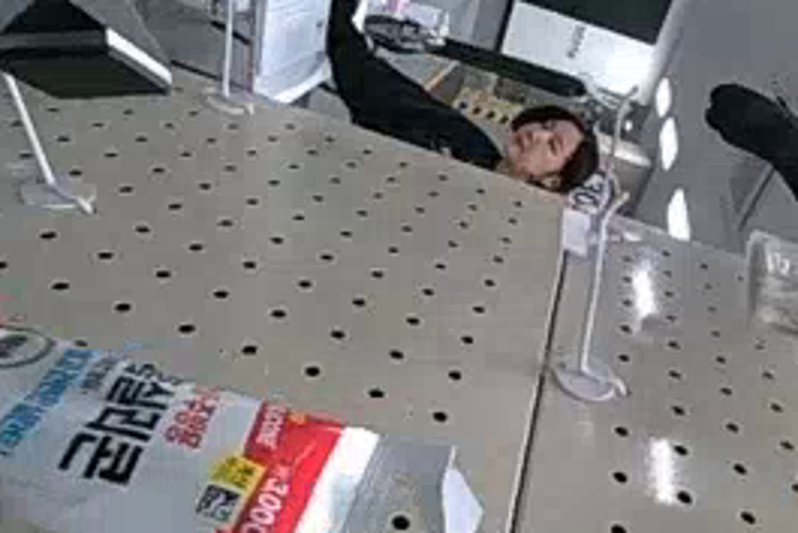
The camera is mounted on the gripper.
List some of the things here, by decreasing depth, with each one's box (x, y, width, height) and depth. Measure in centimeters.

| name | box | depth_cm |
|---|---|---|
| white metal display hook | [3, 75, 93, 139] | 32.8 |
| white metal display hook | [551, 87, 87, 317] | 32.5 |

